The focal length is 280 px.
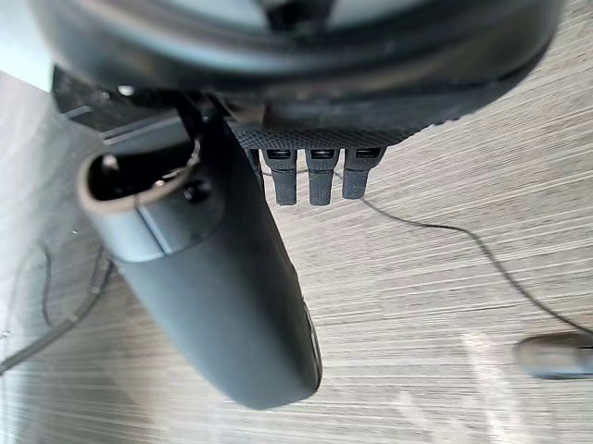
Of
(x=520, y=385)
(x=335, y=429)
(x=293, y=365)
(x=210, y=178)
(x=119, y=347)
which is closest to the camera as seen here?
(x=210, y=178)

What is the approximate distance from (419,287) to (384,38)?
2.060ft

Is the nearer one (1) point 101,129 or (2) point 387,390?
(1) point 101,129

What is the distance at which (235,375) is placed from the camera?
7.3 cm

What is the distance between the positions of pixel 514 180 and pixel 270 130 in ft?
2.063

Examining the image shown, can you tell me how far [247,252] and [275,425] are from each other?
2.813 feet

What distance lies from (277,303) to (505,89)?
0.226ft

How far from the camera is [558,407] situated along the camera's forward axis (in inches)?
17.95

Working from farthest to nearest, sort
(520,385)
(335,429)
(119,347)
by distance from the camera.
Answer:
(119,347) → (335,429) → (520,385)

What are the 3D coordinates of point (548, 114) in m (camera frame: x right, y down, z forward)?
(0.473, -0.215, 0.522)

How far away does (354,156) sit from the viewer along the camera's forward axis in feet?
0.403

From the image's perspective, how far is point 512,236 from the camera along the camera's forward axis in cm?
52.6

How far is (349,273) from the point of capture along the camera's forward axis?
68.8 cm

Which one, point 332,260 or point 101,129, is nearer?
point 101,129

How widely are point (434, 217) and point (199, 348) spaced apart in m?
0.624

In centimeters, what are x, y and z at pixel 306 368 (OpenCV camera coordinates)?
(0.2, 4.3, 8.4)

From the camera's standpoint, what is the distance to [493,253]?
53.9cm

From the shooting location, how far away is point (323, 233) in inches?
29.30

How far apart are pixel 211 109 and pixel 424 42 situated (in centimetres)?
4.1

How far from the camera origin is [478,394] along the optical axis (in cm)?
51.9

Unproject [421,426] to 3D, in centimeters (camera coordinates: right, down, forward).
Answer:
(24.3, 40.5, 56.0)

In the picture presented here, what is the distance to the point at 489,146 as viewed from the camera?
0.566 m
